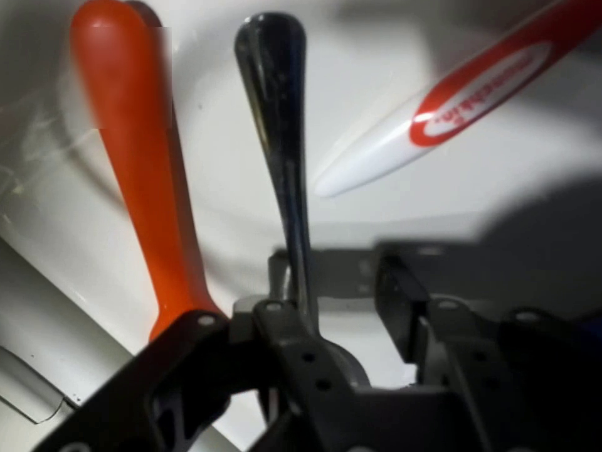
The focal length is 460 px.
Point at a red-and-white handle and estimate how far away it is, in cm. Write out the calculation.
Location: (475, 103)
Opposite edges: (456, 67), (487, 113)
Apparent size = √((487 - 456)² + (113 - 67)²) = 55 px
True size ≈ 1.5 cm
Distance from the camera = focal length × true size / apparent size = 460 × 1.5 / 55 = 12.5 cm
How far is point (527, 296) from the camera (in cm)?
17.5
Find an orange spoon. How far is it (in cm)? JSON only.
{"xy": [140, 157], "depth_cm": 14.6}
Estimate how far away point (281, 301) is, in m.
0.130
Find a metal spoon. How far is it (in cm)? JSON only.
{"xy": [278, 101], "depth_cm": 13.6}
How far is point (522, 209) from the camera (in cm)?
15.6
